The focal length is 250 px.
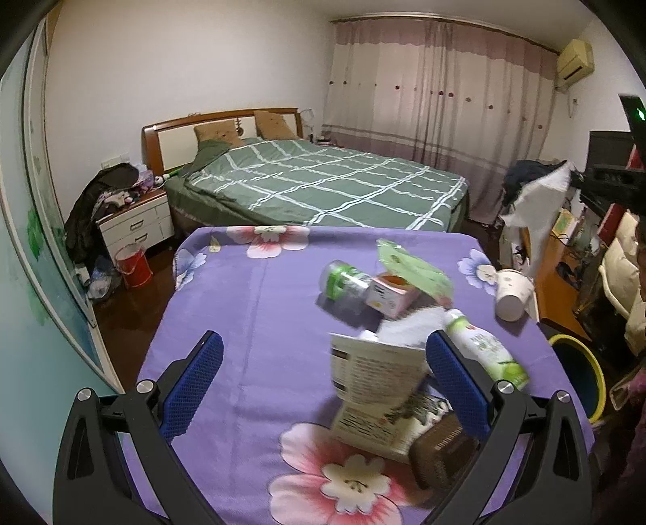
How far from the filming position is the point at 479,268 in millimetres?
442

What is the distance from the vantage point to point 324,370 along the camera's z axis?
27.2cm

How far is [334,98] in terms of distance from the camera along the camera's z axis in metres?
2.918

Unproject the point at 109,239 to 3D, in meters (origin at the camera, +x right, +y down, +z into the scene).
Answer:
(-1.452, -0.182, 1.243)

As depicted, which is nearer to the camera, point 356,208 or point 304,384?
point 304,384

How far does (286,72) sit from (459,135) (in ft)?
7.133

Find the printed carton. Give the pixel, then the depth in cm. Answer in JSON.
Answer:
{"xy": [378, 388], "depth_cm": 16.7}

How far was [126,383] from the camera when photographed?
33.33 inches

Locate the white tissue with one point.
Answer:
[539,202]

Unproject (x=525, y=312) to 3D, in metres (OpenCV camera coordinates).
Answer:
(0.381, 0.086, 0.339)

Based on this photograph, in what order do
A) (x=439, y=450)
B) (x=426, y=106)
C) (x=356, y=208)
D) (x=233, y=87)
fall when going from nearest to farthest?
(x=439, y=450), (x=356, y=208), (x=233, y=87), (x=426, y=106)

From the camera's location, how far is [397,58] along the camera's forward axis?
218.6cm

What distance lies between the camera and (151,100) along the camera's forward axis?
4.446 ft

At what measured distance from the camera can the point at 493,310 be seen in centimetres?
35.3

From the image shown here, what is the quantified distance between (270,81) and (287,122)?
22.95 inches

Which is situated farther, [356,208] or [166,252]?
[166,252]

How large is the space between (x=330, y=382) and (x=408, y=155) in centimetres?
312.9

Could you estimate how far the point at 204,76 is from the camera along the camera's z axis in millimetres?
1614

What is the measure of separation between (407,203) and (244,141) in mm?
1749
